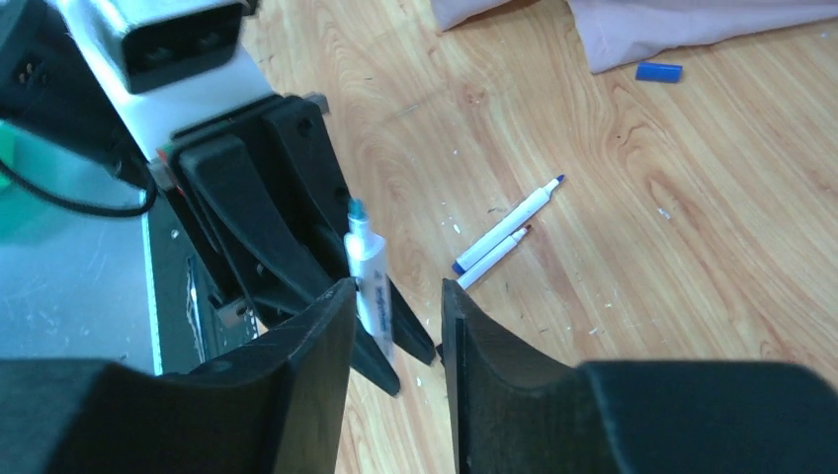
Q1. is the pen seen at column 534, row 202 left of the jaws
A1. no

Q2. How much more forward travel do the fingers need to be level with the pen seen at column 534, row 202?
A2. 0.149 m

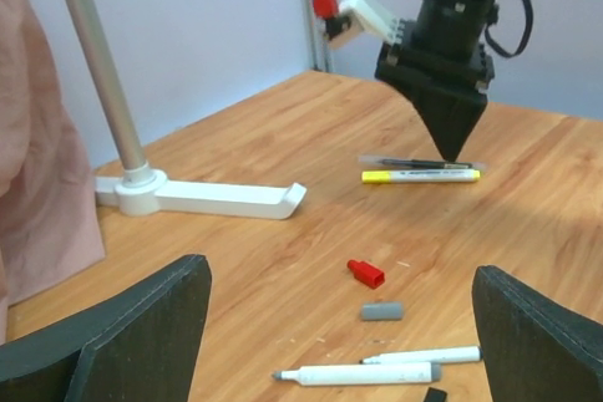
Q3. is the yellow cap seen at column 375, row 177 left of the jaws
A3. no

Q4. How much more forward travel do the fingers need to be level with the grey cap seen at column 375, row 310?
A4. 0.118 m

